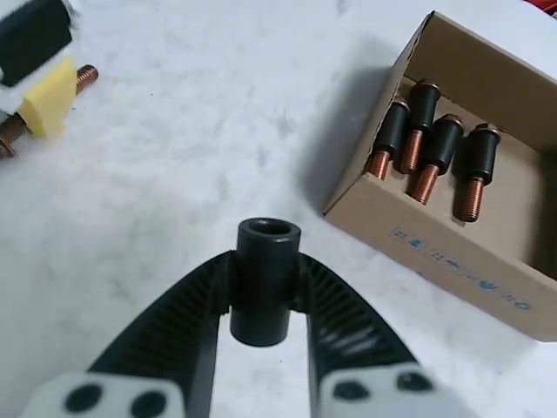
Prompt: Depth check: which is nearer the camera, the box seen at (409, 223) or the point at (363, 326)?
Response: point at (363, 326)

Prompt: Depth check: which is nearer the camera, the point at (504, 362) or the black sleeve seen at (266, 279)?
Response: black sleeve seen at (266, 279)

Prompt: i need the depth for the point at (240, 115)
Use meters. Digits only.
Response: 0.254

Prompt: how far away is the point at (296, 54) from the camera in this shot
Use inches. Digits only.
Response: 11.2

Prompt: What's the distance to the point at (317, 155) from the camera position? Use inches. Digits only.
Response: 9.9

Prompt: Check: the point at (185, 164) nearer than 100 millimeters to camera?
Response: nope

